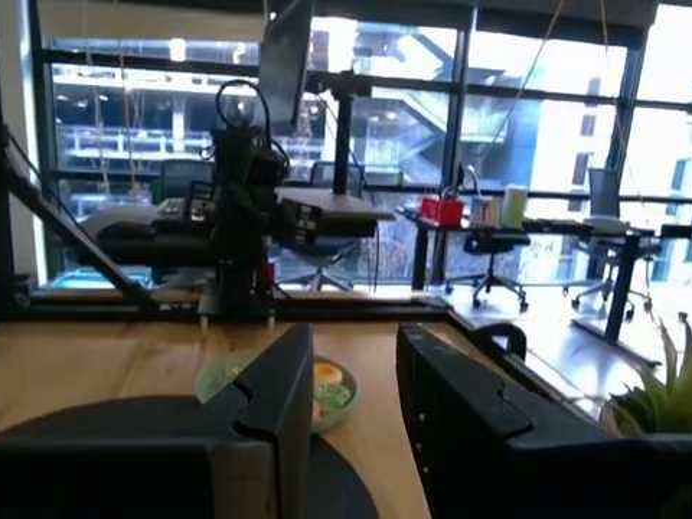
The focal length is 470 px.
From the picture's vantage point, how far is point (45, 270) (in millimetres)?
2484

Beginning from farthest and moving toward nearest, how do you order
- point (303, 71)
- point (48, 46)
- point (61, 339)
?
1. point (48, 46)
2. point (303, 71)
3. point (61, 339)

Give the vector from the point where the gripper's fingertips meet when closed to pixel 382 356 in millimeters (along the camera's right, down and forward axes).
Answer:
(48, 119, 559)

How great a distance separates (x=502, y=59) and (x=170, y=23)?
6.972 feet

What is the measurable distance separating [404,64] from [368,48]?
257 millimetres

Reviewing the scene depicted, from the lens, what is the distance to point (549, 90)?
3.31 m

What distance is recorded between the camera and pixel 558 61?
10.762 ft

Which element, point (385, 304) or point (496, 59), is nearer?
point (385, 304)

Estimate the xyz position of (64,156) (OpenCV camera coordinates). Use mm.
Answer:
(-1695, -619, 2675)

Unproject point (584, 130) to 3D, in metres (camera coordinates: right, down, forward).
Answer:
(1.677, -0.912, 3.427)

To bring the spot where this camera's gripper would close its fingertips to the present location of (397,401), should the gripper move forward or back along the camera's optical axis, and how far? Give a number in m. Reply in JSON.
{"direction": "forward", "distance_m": 0.439}

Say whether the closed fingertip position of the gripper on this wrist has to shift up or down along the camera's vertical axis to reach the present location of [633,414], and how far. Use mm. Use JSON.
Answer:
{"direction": "down", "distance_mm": 78}

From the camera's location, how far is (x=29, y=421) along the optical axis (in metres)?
0.43

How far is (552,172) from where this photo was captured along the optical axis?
3.45m

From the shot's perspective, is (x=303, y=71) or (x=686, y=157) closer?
(x=303, y=71)

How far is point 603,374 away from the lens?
2.52m

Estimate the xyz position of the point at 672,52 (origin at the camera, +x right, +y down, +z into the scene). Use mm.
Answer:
(2279, -1451, 3440)

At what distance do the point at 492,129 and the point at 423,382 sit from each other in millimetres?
3468

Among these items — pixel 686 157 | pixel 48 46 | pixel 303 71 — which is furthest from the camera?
pixel 686 157

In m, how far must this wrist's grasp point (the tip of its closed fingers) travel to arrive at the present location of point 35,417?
0.48

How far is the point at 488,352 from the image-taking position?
70.6cm

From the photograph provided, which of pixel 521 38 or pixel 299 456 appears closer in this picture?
pixel 299 456

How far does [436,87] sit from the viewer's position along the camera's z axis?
10.283ft

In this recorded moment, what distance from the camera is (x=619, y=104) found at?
3.44 meters

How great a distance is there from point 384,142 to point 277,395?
3.19 m

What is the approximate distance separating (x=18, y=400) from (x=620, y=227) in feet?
8.56

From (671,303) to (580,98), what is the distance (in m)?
1.58
